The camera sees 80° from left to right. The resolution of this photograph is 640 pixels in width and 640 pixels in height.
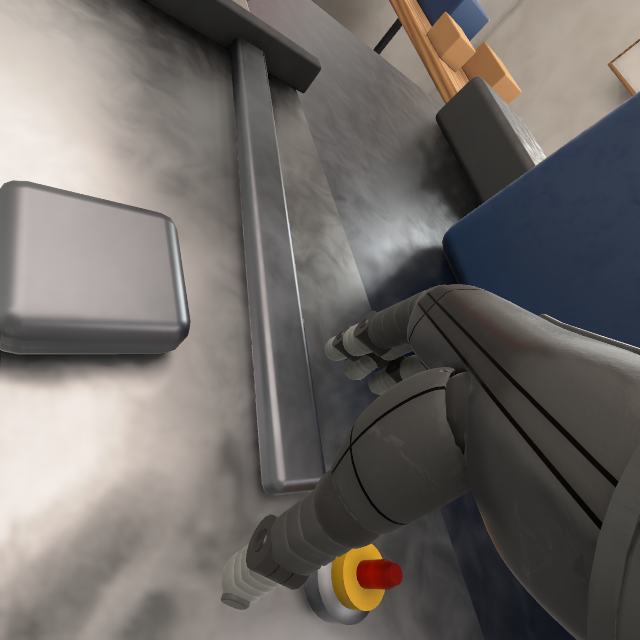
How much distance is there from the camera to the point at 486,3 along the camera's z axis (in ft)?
13.63

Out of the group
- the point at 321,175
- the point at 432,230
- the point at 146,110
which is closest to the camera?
the point at 146,110

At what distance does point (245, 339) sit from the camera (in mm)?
394

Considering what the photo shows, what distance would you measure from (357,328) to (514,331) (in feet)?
0.28

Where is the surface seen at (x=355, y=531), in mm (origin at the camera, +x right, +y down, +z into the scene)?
(8, 47, 85)

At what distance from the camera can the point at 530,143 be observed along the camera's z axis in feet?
4.48

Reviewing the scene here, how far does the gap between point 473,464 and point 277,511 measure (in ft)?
1.01

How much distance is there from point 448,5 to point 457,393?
3185mm

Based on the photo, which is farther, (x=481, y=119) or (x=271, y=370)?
(x=481, y=119)

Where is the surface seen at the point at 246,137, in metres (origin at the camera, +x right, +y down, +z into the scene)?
(-0.098, -0.244, 0.510)

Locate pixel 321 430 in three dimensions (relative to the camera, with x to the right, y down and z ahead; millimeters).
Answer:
(2, 116, 402)

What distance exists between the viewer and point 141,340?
0.29 metres

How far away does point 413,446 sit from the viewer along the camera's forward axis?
73 millimetres

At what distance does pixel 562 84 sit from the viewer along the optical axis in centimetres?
385.5

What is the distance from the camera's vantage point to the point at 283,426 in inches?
13.36

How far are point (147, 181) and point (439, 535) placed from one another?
20.14 inches

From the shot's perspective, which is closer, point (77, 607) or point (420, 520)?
point (77, 607)

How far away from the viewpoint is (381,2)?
3874 millimetres

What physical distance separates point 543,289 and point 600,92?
4197mm

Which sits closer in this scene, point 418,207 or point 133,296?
point 133,296

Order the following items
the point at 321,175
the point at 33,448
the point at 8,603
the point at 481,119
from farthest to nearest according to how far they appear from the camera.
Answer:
the point at 481,119
the point at 321,175
the point at 33,448
the point at 8,603

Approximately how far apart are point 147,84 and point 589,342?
570 mm

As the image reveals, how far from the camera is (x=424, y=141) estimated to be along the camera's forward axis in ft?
4.14
